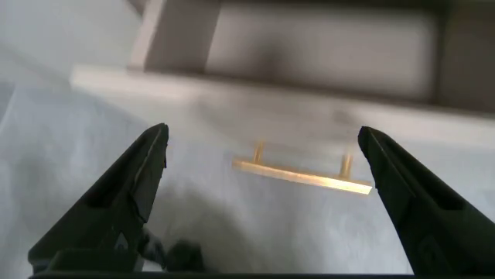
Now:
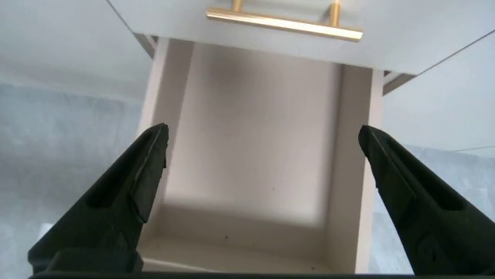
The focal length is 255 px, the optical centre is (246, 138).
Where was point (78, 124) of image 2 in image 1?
[106, 128]
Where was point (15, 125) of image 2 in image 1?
[50, 127]
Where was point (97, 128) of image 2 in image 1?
[124, 132]
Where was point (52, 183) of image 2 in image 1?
[77, 190]
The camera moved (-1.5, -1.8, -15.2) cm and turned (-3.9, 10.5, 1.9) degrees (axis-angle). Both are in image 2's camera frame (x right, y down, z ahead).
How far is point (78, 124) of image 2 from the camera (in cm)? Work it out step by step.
In image 1: (106, 128)
Lens distortion: small
Corrected for the turn = (106, 128) rotated by (3.9, -10.5, -1.9) degrees = (36, 114)
Parallax in x = 36 - 78 = -42 px
Pixels from centre = 36 - 246 = -210 px
Depth = (focal length · move right - pixels from centre · move ahead) / parallax = (255 · (-1.5) - (-210) · (-15.2)) / (-42) = (-382.5 - 3192) / (-42) = -3574.5 / (-42) = 85.1 cm
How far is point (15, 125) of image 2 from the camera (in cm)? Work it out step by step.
In image 1: (50, 127)
Lens distortion: small
Corrected for the turn = (50, 127) rotated by (3.9, -10.5, -1.9) degrees = (-40, 114)
Parallax in x = -40 - 15 = -55 px
Pixels from centre = -40 - 246 = -286 px
Depth = (focal length · move right - pixels from centre · move ahead) / parallax = (255 · (-1.5) - (-286) · (-15.2)) / (-55) = (-382.5 - 4347.2) / (-55) = -4729.7 / (-55) = 86.0 cm
